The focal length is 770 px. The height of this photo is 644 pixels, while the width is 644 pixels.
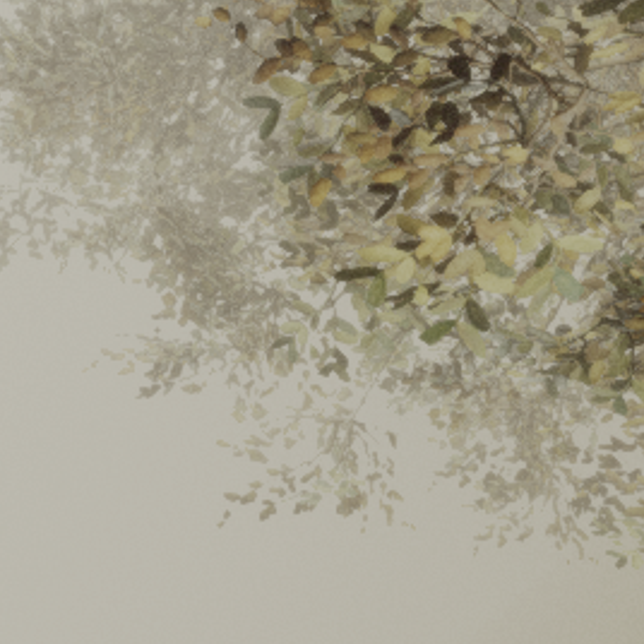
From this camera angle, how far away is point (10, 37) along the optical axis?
5.32m

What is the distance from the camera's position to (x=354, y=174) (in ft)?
16.2

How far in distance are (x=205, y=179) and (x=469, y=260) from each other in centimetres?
559

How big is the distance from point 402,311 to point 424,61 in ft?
6.09

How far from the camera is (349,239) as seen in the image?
3824mm

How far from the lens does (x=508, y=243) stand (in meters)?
2.66

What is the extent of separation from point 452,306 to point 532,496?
9.10 meters

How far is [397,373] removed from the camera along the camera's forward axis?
865cm

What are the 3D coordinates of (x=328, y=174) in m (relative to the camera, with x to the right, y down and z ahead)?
(-0.01, -0.62, 3.25)

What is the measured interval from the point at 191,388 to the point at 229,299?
877mm

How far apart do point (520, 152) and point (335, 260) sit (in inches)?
81.7

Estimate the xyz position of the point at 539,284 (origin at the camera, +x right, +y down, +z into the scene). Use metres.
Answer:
(0.62, -0.12, 2.56)

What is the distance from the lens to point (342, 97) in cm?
358
